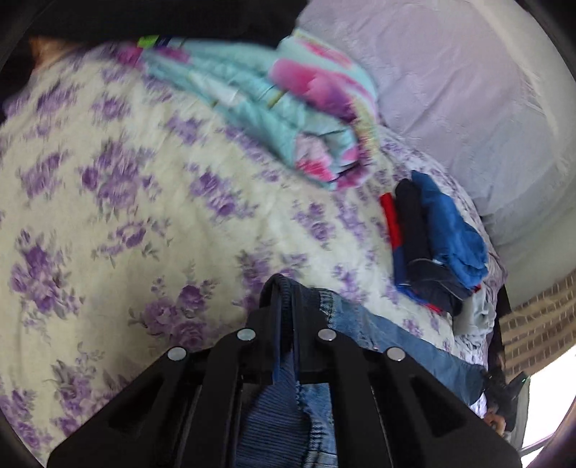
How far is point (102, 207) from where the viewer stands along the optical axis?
0.110 metres

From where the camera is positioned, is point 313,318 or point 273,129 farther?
point 273,129

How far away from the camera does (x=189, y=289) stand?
0.125m

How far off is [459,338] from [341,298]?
1.528 feet

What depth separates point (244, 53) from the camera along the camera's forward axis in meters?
0.179

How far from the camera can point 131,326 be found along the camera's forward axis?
9.5 cm

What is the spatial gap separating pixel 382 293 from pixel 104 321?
0.278 m

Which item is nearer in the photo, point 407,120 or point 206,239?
point 206,239

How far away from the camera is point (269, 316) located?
9.1cm

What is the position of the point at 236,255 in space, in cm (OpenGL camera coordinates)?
(-3.4, -1.3, -15.4)

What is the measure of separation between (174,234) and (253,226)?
0.206 ft

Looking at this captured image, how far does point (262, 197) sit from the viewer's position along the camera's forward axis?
192 mm

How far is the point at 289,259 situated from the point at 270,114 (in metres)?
0.155

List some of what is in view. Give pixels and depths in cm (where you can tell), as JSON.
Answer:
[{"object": "denim pants", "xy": [378, 331]}, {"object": "floral bedspread", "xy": [144, 216], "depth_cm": 12.6}]

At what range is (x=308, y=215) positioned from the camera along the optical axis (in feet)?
0.700

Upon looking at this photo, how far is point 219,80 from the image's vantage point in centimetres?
19.7

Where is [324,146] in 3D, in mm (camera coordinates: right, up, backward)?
(43, 99, -224)
